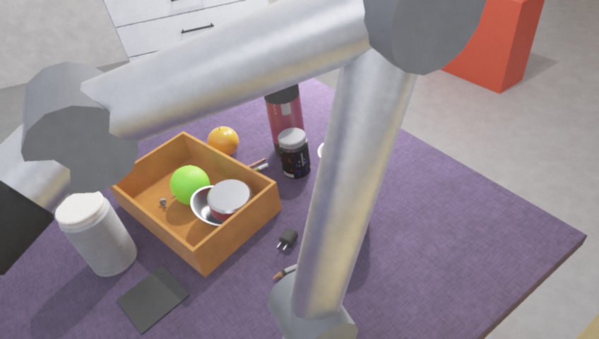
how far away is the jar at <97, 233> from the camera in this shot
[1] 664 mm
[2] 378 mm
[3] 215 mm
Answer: [1] 664 mm
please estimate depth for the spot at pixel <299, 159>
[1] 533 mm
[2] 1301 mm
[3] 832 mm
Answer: [3] 832 mm
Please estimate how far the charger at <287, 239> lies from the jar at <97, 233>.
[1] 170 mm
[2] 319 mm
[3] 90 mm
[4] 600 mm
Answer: [2] 319 mm
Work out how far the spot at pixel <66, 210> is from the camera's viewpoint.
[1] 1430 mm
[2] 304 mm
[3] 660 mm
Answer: [3] 660 mm
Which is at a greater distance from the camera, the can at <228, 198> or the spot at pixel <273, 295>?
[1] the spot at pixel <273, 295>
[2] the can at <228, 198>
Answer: [2] the can at <228, 198>
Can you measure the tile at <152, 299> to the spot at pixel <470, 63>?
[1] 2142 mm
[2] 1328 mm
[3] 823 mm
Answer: [1] 2142 mm
